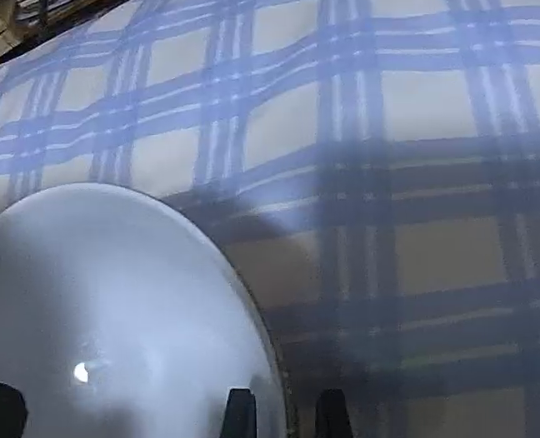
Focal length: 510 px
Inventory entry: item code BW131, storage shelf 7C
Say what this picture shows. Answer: A round white dish sits on a blue and white checked cloth, with dark gripper tips at the bottom edge of the view.
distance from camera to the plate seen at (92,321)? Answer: 143 mm
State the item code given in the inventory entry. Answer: The item code is BW131.
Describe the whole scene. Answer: A slightly wrinkled cloth with a blue and white checked pattern fills most of the view, and part of a smooth, round white dish is at the lower left. Dark gripper tips poke in along the bottom, and a shadow falls over the cloth to the right of the dish. A bit of something dark and brownish shows in the top left corner.
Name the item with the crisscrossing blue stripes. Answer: A checked cloth
